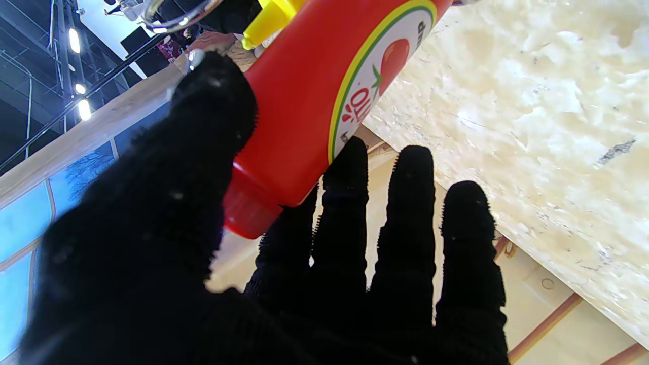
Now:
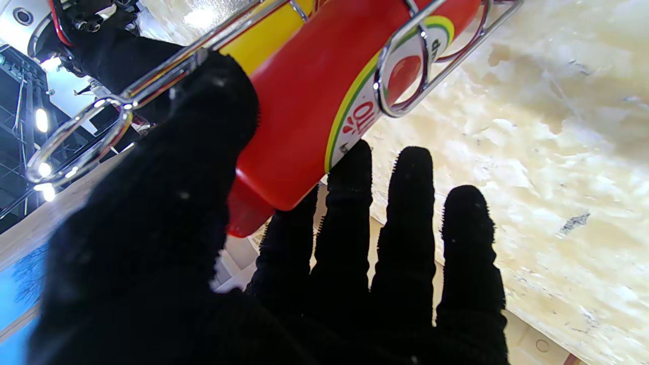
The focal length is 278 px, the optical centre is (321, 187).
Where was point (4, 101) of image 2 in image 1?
[37, 17]
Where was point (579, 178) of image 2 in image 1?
[635, 100]
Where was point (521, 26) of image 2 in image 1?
out of view
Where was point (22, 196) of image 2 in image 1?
[61, 113]
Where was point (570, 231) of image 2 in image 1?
[609, 161]
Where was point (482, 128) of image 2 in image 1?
[543, 44]
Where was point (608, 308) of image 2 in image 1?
[626, 244]
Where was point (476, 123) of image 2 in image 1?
[538, 38]
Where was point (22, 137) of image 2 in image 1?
[57, 57]
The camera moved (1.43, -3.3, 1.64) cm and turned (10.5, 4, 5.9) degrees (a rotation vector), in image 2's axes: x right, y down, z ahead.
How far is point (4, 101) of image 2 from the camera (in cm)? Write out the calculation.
Match in image 1: (37, 17)
Lens distortion: too large to triangulate
Estimated depth ≈ 310.9 cm
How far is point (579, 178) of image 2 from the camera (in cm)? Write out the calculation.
Match in image 1: (635, 100)
Lens distortion: too large to triangulate
Estimated depth ≈ 16.1 cm
